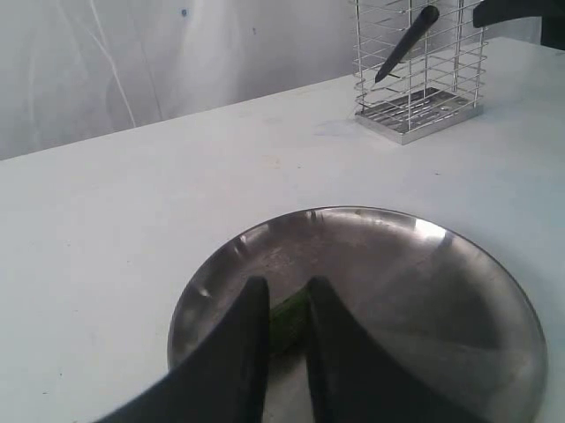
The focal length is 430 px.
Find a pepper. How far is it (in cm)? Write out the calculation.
Location: (290, 320)
Opposite edges: (289, 297), (289, 352)
Size in pixels = 352 - 297 = 55 px
Actual size ≈ 3.9 cm
Distance from the camera = focal length · actual size / size in pixels = 430 · 3.9 / 55 = 30.5 cm
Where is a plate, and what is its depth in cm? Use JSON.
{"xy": [441, 291], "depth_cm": 33.3}
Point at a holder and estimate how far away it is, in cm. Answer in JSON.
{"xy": [419, 97], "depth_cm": 67.3}
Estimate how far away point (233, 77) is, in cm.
78.1
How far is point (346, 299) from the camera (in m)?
0.33
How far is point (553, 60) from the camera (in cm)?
77.2
